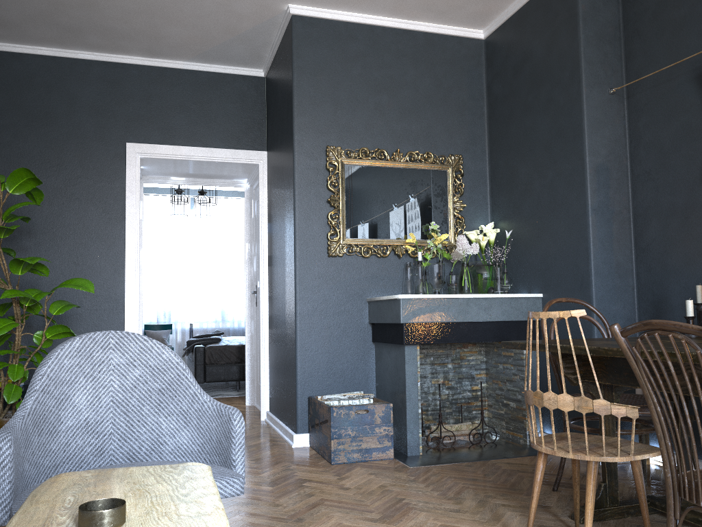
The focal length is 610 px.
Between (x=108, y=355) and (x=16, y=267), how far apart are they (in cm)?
215

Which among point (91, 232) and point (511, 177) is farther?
point (91, 232)

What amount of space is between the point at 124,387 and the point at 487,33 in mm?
3860

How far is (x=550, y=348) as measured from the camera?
229 centimetres

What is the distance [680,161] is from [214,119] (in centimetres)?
355

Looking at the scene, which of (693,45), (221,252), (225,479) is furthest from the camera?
(221,252)

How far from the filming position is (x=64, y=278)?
15.5ft

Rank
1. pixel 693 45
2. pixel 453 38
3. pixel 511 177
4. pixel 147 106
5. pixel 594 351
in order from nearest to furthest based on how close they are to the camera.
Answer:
1. pixel 594 351
2. pixel 693 45
3. pixel 511 177
4. pixel 453 38
5. pixel 147 106

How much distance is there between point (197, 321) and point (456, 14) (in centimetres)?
647

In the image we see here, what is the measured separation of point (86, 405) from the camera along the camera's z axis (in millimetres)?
1826

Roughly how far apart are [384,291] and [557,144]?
149cm

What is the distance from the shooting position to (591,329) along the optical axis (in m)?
3.48

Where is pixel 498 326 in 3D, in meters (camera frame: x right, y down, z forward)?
(0.94, 0.34, 3.86)

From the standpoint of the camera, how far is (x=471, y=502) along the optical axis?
2732 mm

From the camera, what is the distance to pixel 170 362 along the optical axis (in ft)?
6.34

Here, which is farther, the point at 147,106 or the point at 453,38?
the point at 147,106

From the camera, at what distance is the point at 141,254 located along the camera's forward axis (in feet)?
19.0

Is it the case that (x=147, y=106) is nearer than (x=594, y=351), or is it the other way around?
(x=594, y=351)

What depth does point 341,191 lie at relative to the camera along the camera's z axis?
420 centimetres

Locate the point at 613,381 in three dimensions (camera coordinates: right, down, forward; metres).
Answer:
(1.00, 0.41, 2.32)

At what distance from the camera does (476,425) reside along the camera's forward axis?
4.00 metres

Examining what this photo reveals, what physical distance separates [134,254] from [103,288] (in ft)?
1.16

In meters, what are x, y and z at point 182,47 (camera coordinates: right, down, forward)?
(-1.34, -1.79, 4.81)
